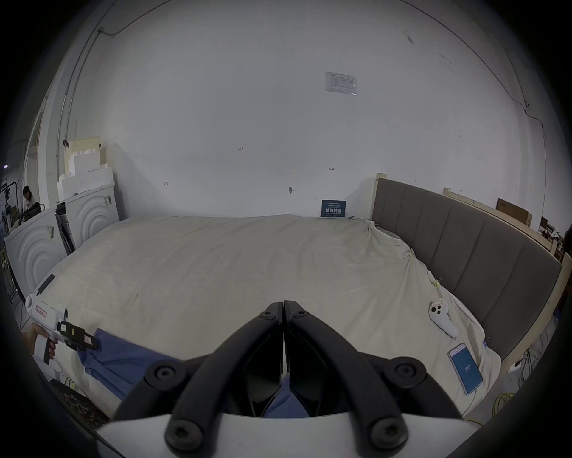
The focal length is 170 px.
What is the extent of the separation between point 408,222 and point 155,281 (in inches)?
42.41

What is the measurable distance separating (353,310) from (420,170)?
1310mm

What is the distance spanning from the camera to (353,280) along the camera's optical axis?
1.676 feet

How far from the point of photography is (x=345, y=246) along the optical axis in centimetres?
71.9

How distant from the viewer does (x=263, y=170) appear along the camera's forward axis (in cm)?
107.5

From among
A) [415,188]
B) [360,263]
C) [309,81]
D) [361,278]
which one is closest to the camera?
[361,278]

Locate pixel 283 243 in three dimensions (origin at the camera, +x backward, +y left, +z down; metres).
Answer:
(-0.756, 0.013, 0.064)

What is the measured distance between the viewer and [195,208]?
1.163m

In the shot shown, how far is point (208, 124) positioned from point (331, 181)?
947 mm

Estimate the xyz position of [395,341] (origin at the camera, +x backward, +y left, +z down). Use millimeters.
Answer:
(-293, -264, 270)

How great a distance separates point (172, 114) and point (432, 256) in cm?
176.3

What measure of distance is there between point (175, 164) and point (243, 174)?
1.828 feet

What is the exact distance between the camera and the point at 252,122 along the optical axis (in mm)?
953

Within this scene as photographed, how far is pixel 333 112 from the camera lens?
0.920m

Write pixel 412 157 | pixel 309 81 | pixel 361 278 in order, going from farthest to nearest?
pixel 412 157 → pixel 309 81 → pixel 361 278

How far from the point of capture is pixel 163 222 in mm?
967

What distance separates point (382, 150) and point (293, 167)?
2.192ft

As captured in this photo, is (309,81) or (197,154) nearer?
(309,81)

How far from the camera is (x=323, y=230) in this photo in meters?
0.889

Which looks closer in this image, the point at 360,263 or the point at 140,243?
the point at 360,263

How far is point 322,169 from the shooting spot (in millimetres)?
1071

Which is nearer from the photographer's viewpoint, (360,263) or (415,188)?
(360,263)

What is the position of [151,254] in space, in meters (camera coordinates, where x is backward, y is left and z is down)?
(-0.599, 0.605, 0.111)
